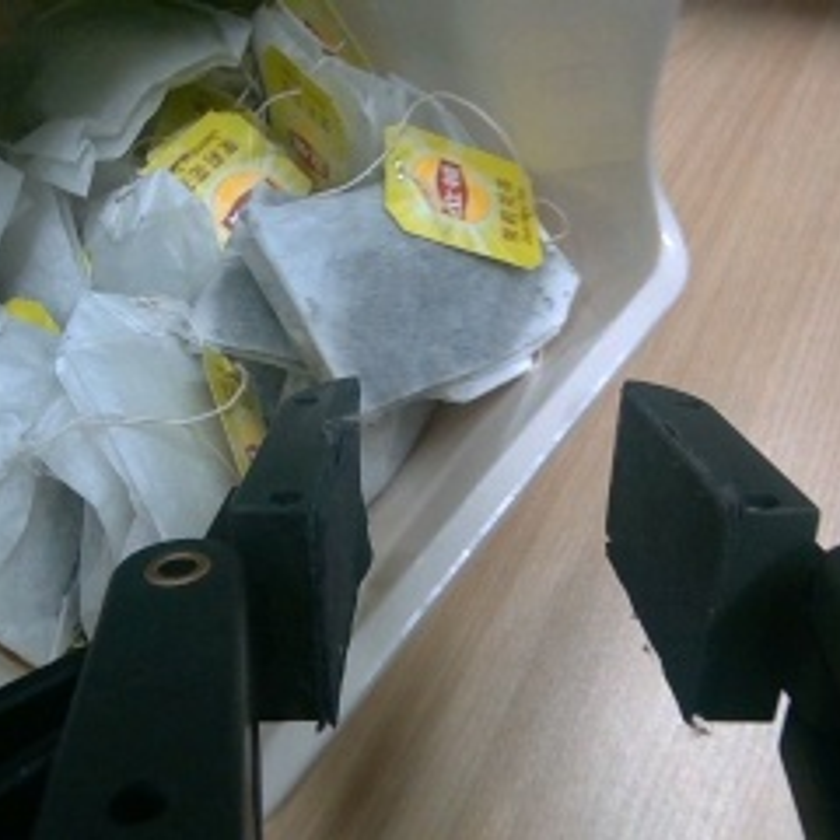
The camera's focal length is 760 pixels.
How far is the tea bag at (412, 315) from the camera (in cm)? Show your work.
Actual span ~ 5.2 cm
Endpoints: (242, 254), (525, 356)
Span in pixels = sqrt((525 - 242)**2 + (356 - 254)**2) = 301 px
Distance = focal length * actual span / span in pixels = 760 * 5.2 / 301 = 13.1 cm
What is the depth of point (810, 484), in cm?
18.7
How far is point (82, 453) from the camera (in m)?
0.107
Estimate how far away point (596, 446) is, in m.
0.190
